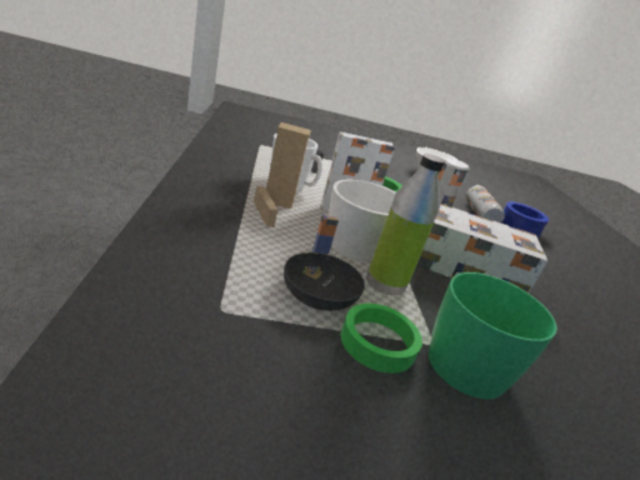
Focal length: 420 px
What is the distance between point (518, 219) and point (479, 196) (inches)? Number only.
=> 4.0
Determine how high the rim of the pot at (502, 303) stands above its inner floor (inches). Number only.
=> 3.8
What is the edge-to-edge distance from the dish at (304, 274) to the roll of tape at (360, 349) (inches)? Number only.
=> 0.3
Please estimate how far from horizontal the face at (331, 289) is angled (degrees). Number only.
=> 0
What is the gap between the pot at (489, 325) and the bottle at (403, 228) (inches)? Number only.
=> 3.3
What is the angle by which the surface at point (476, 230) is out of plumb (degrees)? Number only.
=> 89
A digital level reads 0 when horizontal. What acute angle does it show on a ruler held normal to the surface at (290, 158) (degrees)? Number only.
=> 0
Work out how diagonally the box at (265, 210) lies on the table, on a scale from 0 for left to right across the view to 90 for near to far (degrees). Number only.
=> 68
